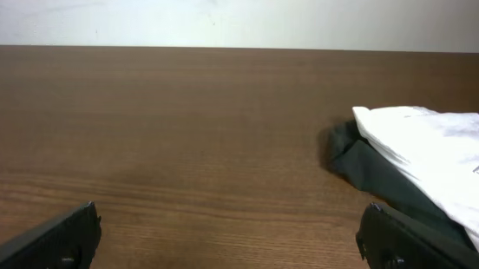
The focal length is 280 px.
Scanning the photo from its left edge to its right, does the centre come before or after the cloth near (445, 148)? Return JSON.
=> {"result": "before"}
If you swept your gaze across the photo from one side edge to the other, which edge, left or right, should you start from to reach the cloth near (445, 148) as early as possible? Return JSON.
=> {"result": "right"}
